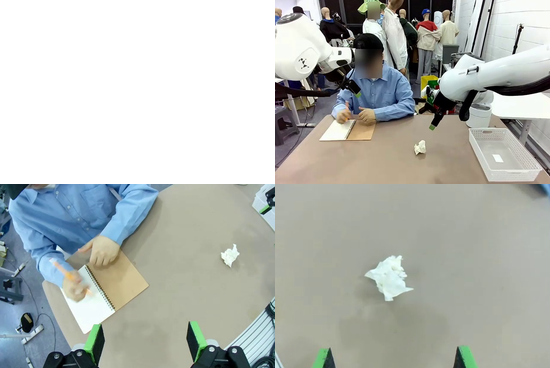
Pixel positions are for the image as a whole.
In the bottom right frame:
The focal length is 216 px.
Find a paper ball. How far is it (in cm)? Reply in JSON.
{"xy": [389, 279], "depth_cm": 31.0}
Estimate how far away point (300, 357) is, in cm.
31.7
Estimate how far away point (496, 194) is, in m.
0.331
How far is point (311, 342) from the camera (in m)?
0.318
